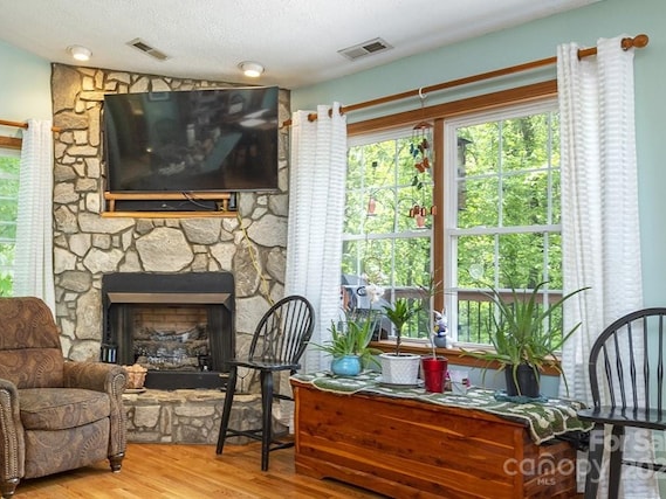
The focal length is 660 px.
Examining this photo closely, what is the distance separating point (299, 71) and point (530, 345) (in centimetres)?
262

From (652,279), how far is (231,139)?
2932mm

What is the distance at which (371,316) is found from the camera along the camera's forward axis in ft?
13.9

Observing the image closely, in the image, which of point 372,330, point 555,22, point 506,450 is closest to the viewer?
point 506,450

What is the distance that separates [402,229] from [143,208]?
197 centimetres

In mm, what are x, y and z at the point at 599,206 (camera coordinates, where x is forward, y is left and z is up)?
(3162, -1288, 209)

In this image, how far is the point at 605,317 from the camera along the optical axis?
3.09 m

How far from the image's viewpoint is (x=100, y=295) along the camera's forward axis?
481cm

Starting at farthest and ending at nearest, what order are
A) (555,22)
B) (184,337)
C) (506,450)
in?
(184,337) → (555,22) → (506,450)

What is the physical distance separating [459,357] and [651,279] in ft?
3.74

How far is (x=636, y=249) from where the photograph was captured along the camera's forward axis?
10.1 ft

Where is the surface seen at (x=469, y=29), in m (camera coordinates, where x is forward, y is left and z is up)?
(3.76, -0.79, 1.26)

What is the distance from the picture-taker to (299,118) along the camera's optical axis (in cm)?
464

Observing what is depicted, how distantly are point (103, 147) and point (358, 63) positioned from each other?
2009mm

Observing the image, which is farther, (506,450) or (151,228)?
(151,228)

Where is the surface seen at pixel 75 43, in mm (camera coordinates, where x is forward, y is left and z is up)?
(4473, 1752, 1401)

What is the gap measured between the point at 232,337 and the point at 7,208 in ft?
6.17

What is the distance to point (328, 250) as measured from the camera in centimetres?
440

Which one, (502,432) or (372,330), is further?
(372,330)

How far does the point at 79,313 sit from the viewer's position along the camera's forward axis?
15.7 ft

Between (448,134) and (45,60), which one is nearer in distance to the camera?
(448,134)

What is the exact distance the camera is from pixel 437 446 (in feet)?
10.2

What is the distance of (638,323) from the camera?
9.94ft
